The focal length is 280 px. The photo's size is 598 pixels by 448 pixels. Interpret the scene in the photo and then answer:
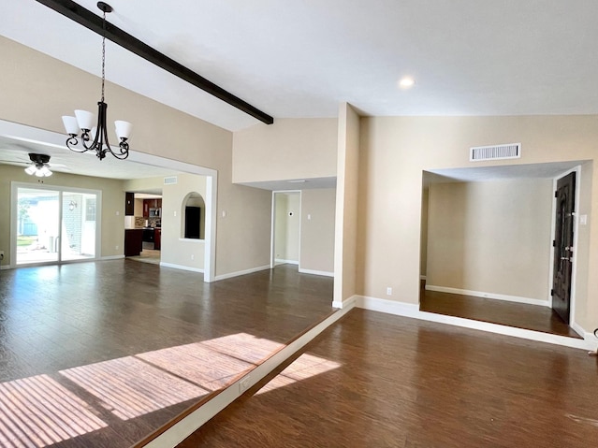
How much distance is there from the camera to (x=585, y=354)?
128 inches

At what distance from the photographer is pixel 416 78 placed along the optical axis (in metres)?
3.11

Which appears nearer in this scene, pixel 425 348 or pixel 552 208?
pixel 425 348

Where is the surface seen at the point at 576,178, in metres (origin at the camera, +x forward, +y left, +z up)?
(3.79, -3.76, 0.62)

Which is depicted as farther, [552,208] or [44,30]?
[552,208]

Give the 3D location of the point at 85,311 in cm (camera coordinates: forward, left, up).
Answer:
(390, 299, -123)

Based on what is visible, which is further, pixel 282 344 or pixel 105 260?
pixel 105 260

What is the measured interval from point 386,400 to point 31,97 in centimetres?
491

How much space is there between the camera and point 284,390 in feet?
7.97

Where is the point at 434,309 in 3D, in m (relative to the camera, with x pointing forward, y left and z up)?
(4.49, -2.18, -1.37)

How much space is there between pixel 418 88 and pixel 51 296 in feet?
20.9

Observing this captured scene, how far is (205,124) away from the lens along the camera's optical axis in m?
5.65

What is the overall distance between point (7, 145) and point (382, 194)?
674cm

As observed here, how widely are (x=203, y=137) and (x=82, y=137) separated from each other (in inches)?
124

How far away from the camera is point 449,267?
5.56 m

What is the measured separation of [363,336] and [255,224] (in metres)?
4.20

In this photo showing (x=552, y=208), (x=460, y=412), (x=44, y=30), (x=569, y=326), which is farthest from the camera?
(x=552, y=208)

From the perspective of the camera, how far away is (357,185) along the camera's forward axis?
479cm

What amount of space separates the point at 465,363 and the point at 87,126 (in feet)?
14.7

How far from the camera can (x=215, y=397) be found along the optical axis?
218cm

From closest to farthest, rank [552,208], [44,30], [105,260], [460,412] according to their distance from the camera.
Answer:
[460,412], [44,30], [552,208], [105,260]

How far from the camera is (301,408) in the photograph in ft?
7.24

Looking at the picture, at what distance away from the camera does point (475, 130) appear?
3945 mm
